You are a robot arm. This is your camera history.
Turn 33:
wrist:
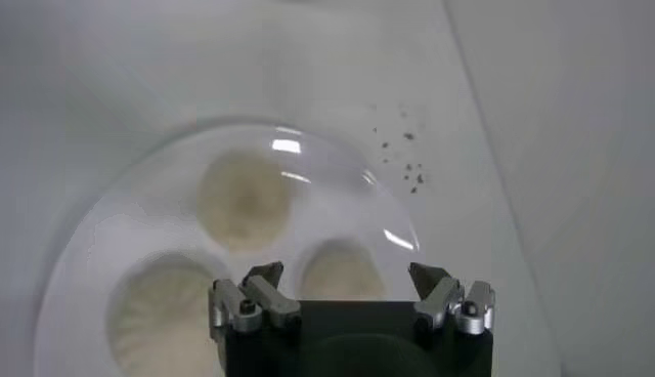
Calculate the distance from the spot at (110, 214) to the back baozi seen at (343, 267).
Around 20.4 cm.
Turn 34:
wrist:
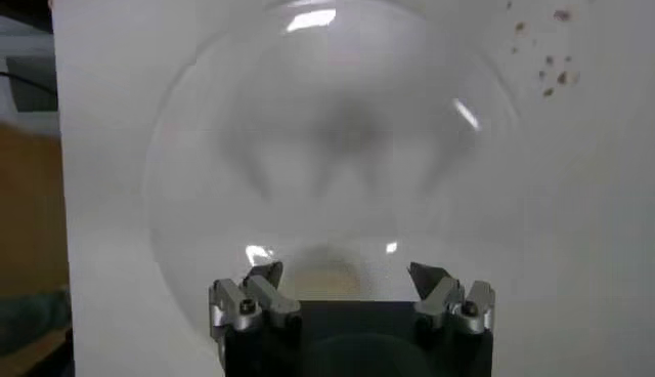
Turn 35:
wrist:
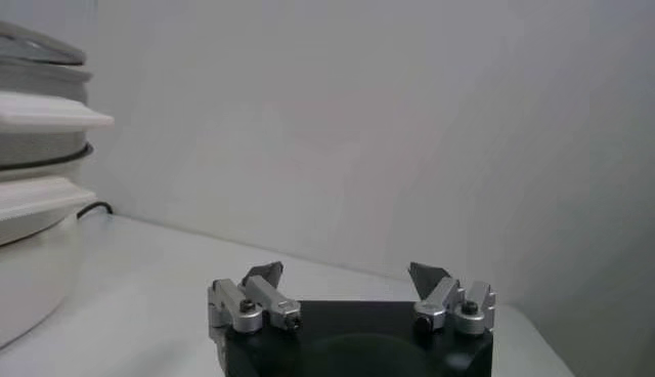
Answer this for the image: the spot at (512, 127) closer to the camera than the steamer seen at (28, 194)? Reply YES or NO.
NO
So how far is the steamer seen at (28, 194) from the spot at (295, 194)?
32.9 cm or so.
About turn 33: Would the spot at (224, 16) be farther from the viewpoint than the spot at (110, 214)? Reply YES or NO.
YES
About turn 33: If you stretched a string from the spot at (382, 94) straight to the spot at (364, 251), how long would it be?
They're about 20.3 cm apart.
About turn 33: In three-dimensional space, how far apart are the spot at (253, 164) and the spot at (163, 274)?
I get 11.9 cm.
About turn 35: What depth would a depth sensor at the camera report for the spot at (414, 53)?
It's about 46.2 cm away.
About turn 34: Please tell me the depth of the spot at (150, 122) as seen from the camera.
Maybe 29.3 cm.
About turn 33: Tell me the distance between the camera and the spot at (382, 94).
43.0 cm or so.
